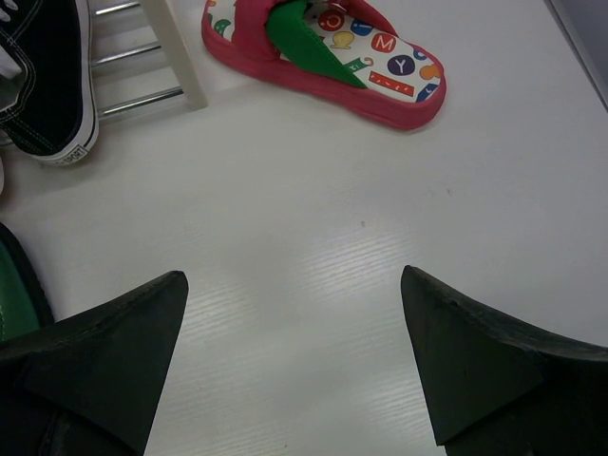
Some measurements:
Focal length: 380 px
How far in the gripper's pointing direction does the black sneaker at (49, 121) lie beyond the fingertips? Round it.
=> ~7 in
Are my finger tips less than 20 in off from the red flip-flop?
=> yes
Is the black sneaker at (49, 121) left or right of the gripper, and by how much? Round it.
=> left 8 in
